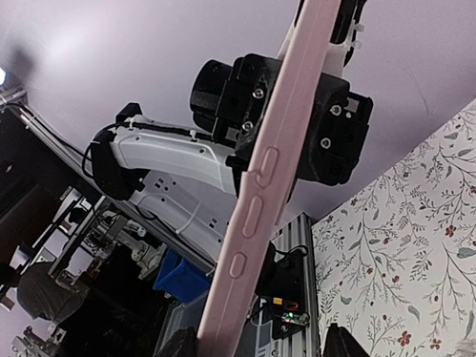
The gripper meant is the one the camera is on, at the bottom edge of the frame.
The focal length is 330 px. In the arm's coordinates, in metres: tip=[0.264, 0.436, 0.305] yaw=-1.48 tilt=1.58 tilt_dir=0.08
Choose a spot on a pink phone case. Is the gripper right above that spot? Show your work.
Pink phone case: at (267, 179)
Where the gripper would land: (262, 345)
Gap right in the image ≈ 0.036 m
Gap up in the image ≈ 0.019 m
Image right, in the arm's axes = (cos(yaw), sin(yaw)) = (cos(-1.48), sin(-1.48)) = (0.091, -0.996)
Image up, in the arm's axes = (-sin(yaw), cos(yaw)) = (0.996, 0.091)
Move = gap right * image right + gap up * image up = 0.036 * (0.091, -0.996) + 0.019 * (0.996, 0.091) = (0.022, -0.034) m
New position = tip + move = (0.264, 0.436) + (0.022, -0.034) = (0.286, 0.402) m
Distance to move = sqrt(0.022^2 + (-0.034)^2) = 0.040 m
Lined up (within 0.02 m)? 0.040 >= 0.02, so no
